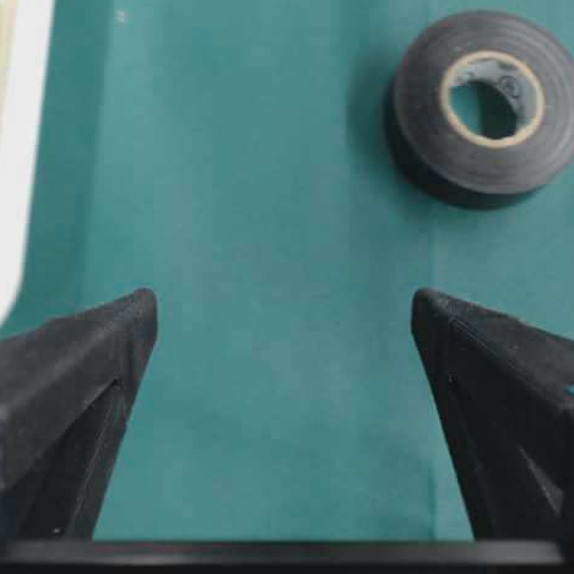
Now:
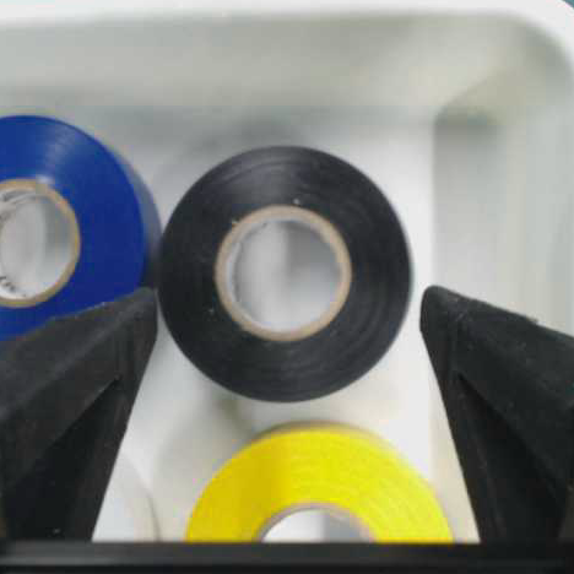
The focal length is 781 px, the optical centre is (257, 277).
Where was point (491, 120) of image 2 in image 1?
out of view
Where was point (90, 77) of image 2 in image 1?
out of view
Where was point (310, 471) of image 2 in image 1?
out of view
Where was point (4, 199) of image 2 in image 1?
out of view
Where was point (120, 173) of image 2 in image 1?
out of view
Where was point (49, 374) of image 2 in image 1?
on the gripper
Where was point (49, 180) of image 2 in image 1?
out of view
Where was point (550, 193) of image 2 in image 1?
out of view
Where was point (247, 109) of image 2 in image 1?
out of view
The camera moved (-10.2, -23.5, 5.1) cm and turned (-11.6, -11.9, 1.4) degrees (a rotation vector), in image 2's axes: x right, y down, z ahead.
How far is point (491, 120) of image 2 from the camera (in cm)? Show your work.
Match in image 1: out of view, so can't triangulate
Depth by eye ≈ 22.2 cm
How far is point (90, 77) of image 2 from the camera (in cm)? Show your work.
Match in image 1: out of view, so can't triangulate
Depth by eye ≈ 22.4 cm
